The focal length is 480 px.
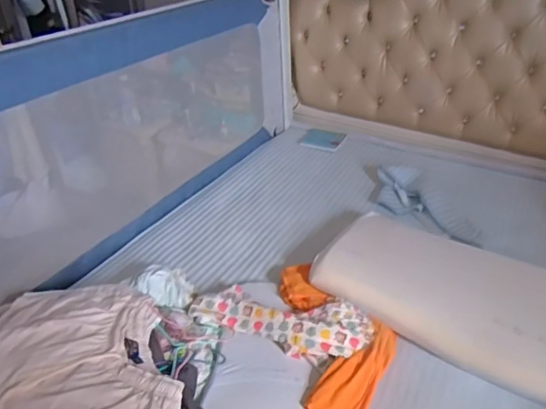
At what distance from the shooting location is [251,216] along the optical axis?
1.620 metres

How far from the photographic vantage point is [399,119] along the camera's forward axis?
193.2cm

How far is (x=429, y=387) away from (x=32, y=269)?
1612mm

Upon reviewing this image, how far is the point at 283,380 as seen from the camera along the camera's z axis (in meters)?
1.010

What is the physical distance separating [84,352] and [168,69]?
140.8 cm

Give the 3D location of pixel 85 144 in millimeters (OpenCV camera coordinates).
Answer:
(-803, -263, 2181)

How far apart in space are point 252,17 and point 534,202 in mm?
1208

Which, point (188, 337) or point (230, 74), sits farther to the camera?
point (230, 74)

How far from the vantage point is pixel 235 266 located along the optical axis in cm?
140.9

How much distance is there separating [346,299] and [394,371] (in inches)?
8.01

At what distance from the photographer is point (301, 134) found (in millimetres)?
2031

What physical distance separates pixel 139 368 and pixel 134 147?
1.440 m

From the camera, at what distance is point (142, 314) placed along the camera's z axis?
3.565ft

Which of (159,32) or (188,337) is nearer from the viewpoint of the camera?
(188,337)

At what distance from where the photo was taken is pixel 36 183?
2.197 metres

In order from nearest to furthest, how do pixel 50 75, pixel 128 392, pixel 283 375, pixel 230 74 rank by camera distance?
1. pixel 128 392
2. pixel 283 375
3. pixel 50 75
4. pixel 230 74

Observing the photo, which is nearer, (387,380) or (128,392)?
(128,392)

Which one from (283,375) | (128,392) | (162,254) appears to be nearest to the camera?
(128,392)

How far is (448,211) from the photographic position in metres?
1.512

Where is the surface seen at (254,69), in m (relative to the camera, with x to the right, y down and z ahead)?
(-0.070, -0.546, 1.933)

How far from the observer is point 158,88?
2.130 meters

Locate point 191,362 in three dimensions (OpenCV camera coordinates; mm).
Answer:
(-162, 322, 1011)

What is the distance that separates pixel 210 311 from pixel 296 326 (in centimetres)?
21.5
